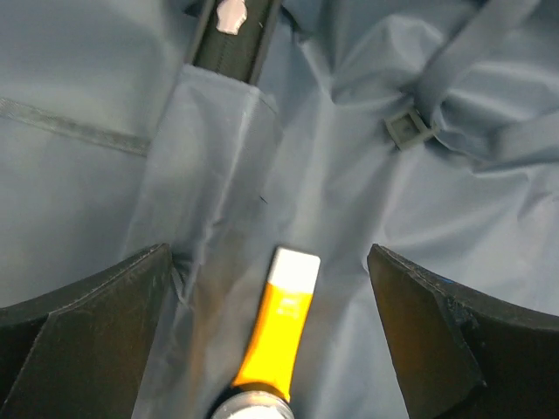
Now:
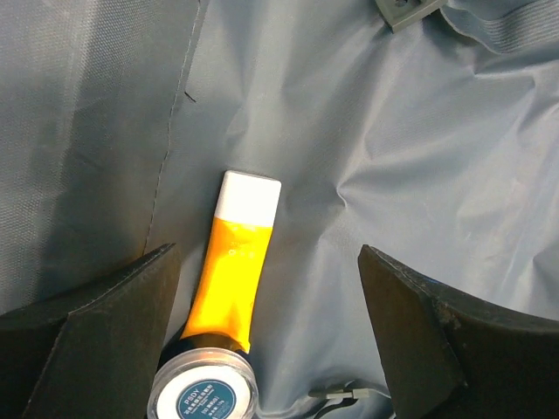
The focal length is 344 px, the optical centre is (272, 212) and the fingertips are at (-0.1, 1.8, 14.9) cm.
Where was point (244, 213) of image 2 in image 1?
[290, 280]
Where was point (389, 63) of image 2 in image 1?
[401, 170]
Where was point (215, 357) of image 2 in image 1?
[260, 400]
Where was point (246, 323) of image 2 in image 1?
[288, 374]
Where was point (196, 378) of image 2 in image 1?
[244, 417]
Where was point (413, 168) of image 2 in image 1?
[426, 247]
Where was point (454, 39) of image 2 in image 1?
[451, 151]
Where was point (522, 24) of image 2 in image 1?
[501, 141]
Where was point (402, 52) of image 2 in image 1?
[409, 162]
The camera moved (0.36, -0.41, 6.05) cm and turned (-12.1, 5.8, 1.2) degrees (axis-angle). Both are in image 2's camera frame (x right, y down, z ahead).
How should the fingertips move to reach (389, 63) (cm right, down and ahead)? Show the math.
In image 1: (401, 170)
Lens distortion: small
With the camera's turn undone = (401, 170) rotated by (12.1, -5.8, -1.2) degrees = (366, 93)
Parallax in y = 93 - 63 = 30 px
Pixels from centre = 93 - 212 = -119 px
Depth = (focal length * move down - pixels from centre * move ahead) / parallax = (344 * (-0.41) - (-119) * 6.05) / 30 = (-141.04 - (-719.95)) / 30 = 578.91 / 30 = 19.3 cm
Right of the camera ~ 6.7 cm
Down from the camera ~ -8.5 cm
From the fingertips = (right, down, depth) - fingertips = (6.7, -8.5, 19.3) - (-0.1, 1.8, 14.9) = (6.8, -10.3, 4.4) cm
Between the fingers? no
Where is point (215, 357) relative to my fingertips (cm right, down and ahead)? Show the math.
In image 1: (260, 400)
Lens distortion: small
With the camera's turn undone = (260, 400) rotated by (12.1, -5.8, -1.2) degrees = (230, 316)
Parallax in y = 316 - 357 = -41 px
Pixels from centre = 316 - 212 = 104 px
Depth = (focal length * move down - pixels from centre * move ahead) / parallax = (344 * (-0.41) - 104 * 6.05) / (-41) = (-141.04 - 629.2) / (-41) = -770.24 / (-41) = 18.8 cm
Right of the camera = (x - centre x) * depth / focal length = (215 - 272) * 18.8 / 344 = -3.1 cm
Down from the camera = (y - centre y) * depth / focal length = (357 - 212) * 18.8 / 344 = 7.9 cm
From the fingertips = (right, down, depth) - fingertips = (-3.1, 7.9, 18.8) - (-0.1, 1.8, 14.9) = (-3.0, 6.1, 3.9) cm
Between the fingers? no
